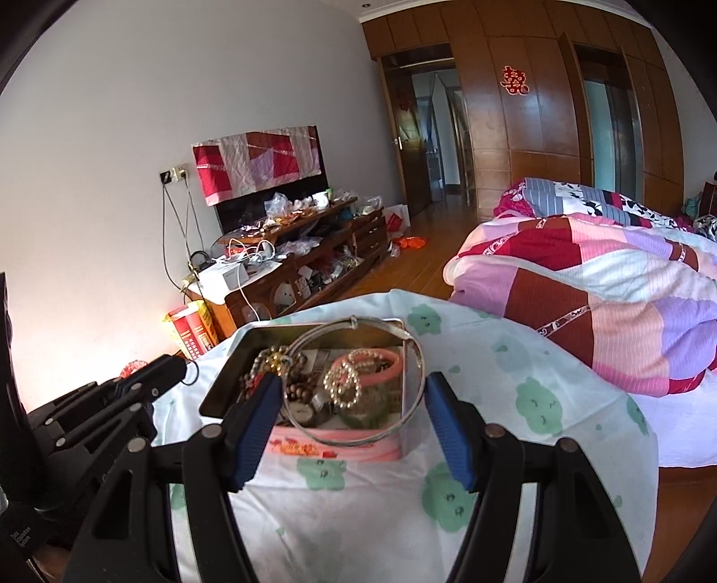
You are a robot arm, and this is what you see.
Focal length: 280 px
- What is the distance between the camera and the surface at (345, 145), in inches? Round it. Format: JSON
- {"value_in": 86}
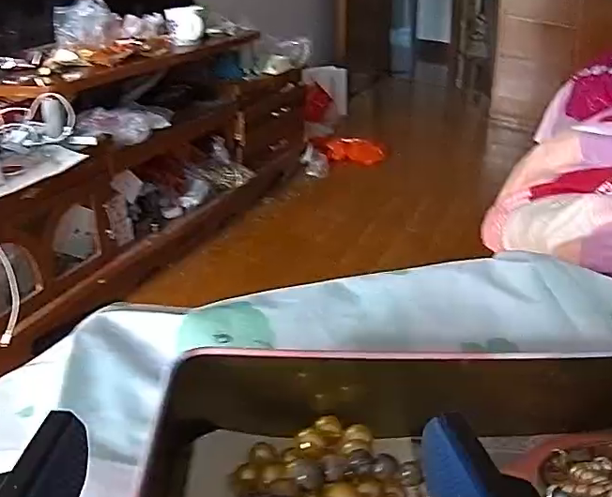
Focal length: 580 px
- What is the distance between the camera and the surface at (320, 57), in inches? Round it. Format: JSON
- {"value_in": 117}
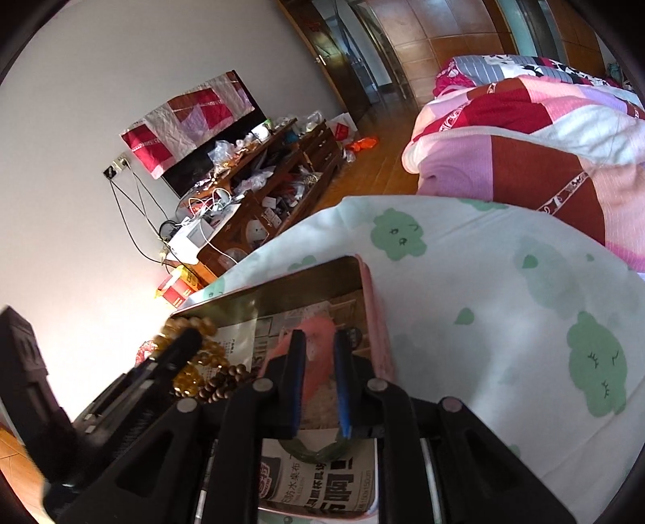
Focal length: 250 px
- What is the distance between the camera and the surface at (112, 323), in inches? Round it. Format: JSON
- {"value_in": 41}
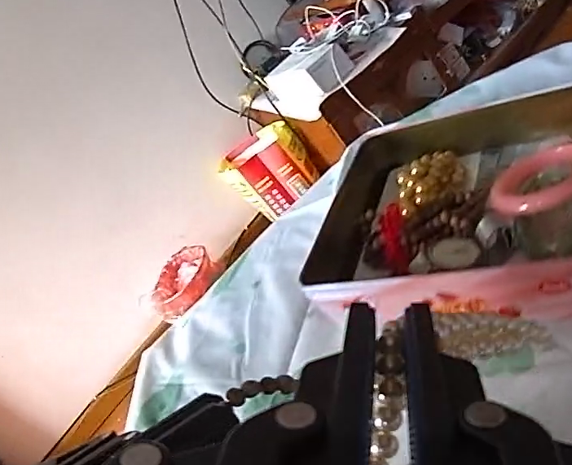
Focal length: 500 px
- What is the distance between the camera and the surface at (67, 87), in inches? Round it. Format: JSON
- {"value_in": 56}
